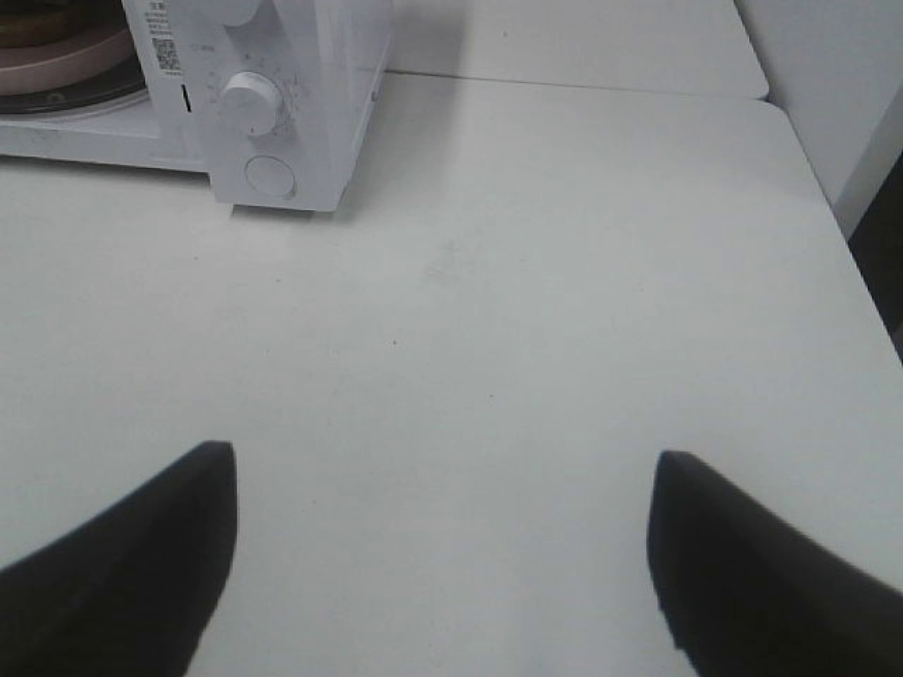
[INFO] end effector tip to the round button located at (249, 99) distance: 39.0 centimetres.
